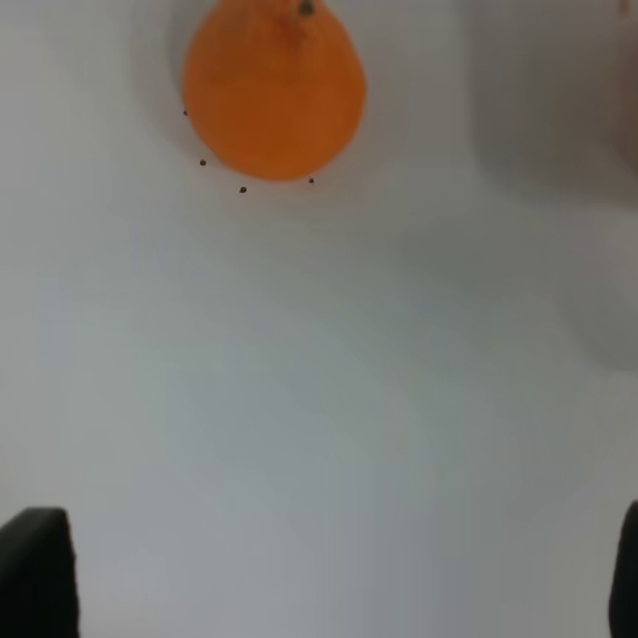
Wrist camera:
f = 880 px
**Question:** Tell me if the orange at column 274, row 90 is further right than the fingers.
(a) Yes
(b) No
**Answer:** (b) No

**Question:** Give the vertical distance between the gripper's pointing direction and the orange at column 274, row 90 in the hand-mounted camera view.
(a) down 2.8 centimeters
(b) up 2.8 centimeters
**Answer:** (b) up 2.8 centimeters

